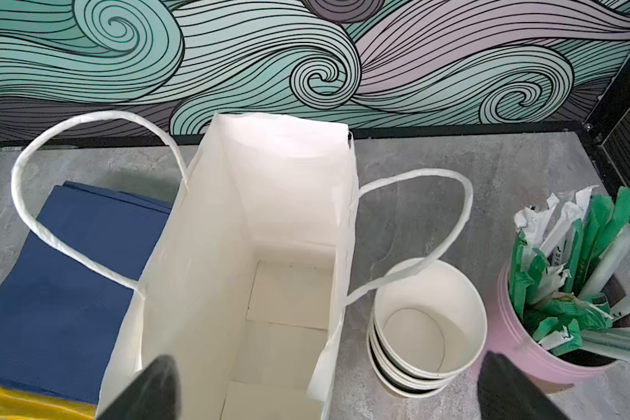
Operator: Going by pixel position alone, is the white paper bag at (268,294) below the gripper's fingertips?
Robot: no
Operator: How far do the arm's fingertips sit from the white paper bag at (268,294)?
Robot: 41.6 centimetres
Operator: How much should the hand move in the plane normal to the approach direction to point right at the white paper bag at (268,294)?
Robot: left by 7.1 centimetres, down by 27.8 centimetres
